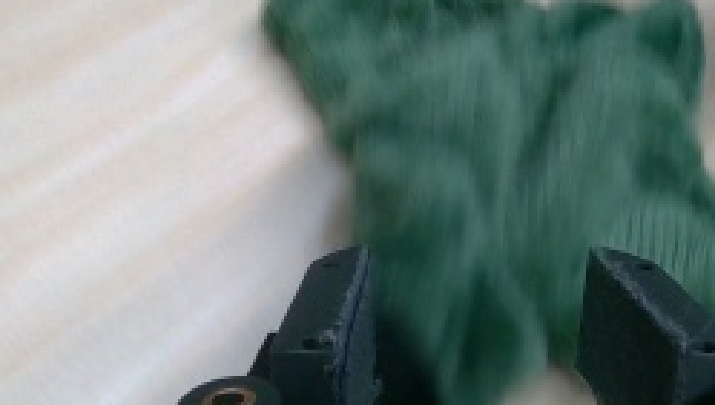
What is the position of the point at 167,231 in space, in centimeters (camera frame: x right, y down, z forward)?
(-5.7, 0.9, 19.9)

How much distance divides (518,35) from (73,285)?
0.484ft

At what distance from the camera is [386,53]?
0.719ft

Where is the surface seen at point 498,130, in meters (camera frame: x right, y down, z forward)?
(0.037, -0.018, 0.160)

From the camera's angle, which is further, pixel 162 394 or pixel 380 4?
pixel 380 4

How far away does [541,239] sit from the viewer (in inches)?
5.86

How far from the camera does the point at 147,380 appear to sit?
6.70 inches

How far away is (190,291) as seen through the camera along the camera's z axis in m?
0.187

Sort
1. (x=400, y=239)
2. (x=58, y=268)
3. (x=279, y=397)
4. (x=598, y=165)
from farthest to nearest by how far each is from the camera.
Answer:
(x=58, y=268)
(x=598, y=165)
(x=400, y=239)
(x=279, y=397)

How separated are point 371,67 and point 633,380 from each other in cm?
15.9

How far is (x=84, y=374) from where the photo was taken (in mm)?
170

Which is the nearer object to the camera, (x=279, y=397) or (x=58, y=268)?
(x=279, y=397)

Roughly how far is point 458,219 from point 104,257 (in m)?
0.114

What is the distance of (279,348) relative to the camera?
74 mm

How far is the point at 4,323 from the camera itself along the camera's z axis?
7.02 inches

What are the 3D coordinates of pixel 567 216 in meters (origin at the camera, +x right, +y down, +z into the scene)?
(0.053, 0.003, 0.152)

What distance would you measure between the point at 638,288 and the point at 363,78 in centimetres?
14.8

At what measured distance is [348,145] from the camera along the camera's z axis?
214mm

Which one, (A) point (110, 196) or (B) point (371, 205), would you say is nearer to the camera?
(B) point (371, 205)

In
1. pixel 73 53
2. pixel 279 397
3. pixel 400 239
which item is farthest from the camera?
pixel 73 53

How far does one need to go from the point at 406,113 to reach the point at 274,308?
0.227ft

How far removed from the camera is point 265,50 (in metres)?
0.249

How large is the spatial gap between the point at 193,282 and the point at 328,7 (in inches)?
4.43
